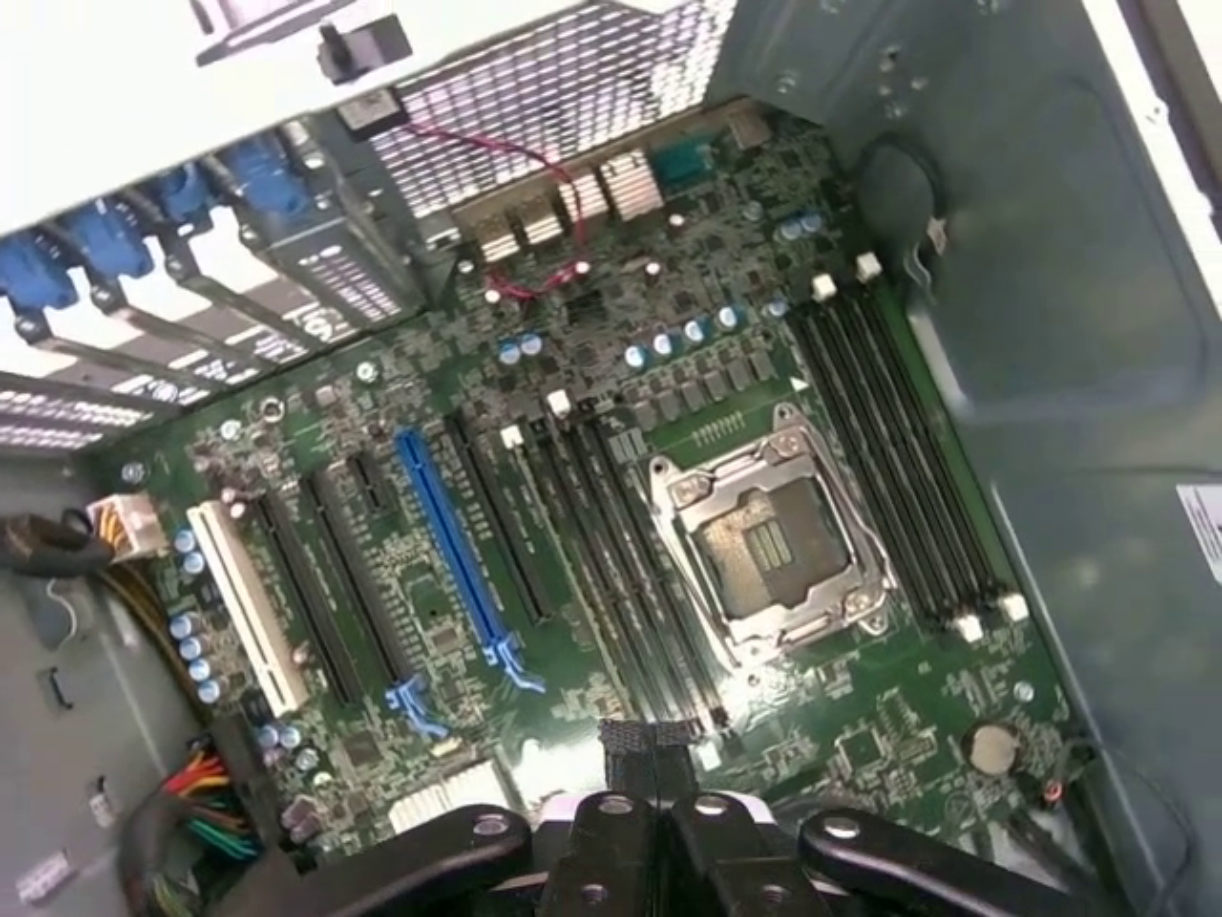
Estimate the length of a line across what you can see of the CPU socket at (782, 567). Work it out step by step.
True size: about 8.2 cm
Edges: (735, 452), (812, 639)
Size in pixels = sqrt((812 - 735)^2 + (639 - 452)^2) = 202 px
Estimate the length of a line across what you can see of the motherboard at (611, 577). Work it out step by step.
True size: about 30.9 cm
Edges: (259, 746), (946, 417)
Size in pixels = sqrt((946 - 259)^2 + (746 - 417)^2) = 762 px
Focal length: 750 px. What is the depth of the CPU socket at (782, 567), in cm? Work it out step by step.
Depth = focal length * true size / size in pixels = 750 * 8.2 / 202 = 30.4 cm
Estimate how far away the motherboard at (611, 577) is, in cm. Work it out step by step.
Depth = focal length * true size / size in pixels = 750 * 30.9 / 762 = 30.4 cm
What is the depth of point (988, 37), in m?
0.208
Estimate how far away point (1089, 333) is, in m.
0.222
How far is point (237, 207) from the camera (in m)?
0.193
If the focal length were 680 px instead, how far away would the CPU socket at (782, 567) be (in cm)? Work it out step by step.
Depth = focal length * true size / size in pixels = 680 * 8.2 / 202 = 27.6 cm
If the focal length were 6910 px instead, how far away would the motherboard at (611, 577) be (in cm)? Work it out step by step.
Depth = focal length * true size / size in pixels = 6910 * 30.9 / 762 = 280.2 cm
